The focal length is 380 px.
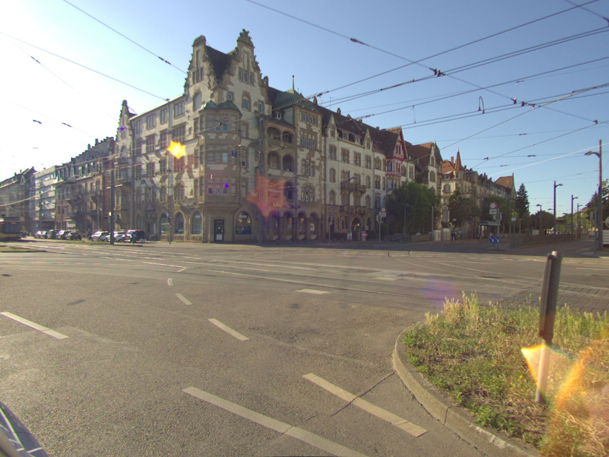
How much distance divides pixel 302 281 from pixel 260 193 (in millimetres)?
29954

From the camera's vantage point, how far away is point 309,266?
1719 centimetres

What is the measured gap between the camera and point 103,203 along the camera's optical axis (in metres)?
67.3

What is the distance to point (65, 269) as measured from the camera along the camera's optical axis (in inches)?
612

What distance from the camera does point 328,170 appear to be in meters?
59.0

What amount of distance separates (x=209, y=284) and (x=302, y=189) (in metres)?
41.2

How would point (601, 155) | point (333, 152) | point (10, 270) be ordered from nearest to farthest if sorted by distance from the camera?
point (10, 270), point (601, 155), point (333, 152)

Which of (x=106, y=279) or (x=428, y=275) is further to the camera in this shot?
(x=428, y=275)

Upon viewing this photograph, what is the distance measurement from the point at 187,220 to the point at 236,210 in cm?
769

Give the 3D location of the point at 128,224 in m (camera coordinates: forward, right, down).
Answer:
(58.96, -27.29, -0.66)

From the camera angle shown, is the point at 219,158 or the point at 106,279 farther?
the point at 219,158

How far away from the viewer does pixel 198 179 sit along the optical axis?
46.3 m

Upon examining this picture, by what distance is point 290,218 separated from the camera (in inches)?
1979

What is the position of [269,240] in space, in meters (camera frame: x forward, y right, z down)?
(49.69, -4.52, 1.55)

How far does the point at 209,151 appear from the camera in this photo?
44.0 metres

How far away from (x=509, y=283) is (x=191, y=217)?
4133 cm

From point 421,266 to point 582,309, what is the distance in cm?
1005

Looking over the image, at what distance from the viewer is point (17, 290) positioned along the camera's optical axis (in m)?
10.1

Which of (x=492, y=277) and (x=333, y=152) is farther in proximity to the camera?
(x=333, y=152)

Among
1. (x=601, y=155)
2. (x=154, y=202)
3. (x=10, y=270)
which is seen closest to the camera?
(x=10, y=270)

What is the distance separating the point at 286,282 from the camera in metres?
11.5

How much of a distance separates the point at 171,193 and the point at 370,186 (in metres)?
34.5

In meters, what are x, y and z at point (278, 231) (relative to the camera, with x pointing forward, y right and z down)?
(48.42, -3.28, 0.35)
